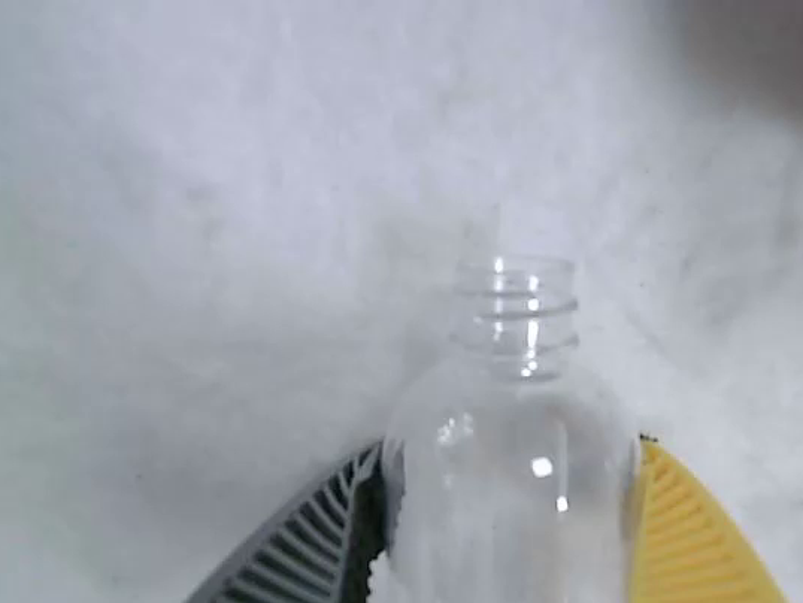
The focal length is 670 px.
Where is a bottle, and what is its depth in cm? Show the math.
Position in the image: (511, 455)
Endpoints: (387, 486), (627, 486)
Apparent size = 627 - 387 = 240 px
Physical size ≈ 5.0 cm
Distance from the camera = focal length · physical size / apparent size = 670 · 5.0 / 240 = 14.0 cm
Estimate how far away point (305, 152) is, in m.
0.119
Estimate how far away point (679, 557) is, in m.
0.109
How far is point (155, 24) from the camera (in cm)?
11.5
